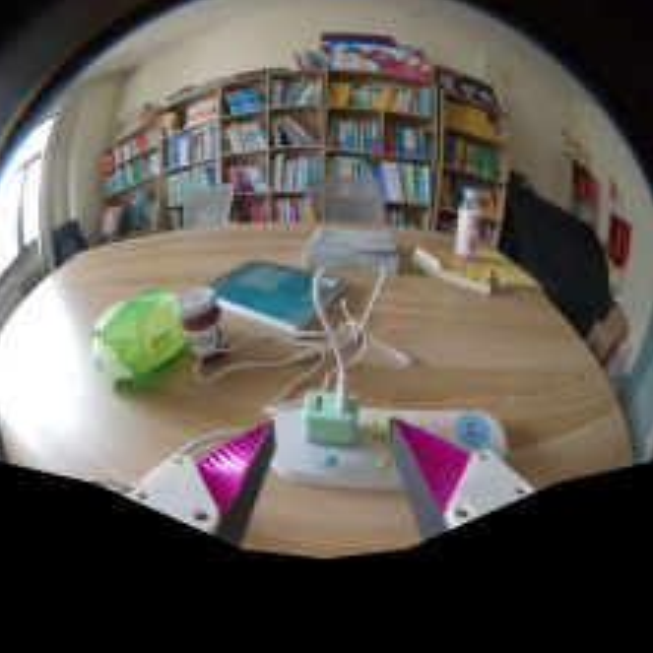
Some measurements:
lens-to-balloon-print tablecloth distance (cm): Not in this picture
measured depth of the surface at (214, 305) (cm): 29.0
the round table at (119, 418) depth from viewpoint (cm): 22.9
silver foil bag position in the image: Not in the image
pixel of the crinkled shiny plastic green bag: (134, 335)
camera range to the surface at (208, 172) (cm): 158.2
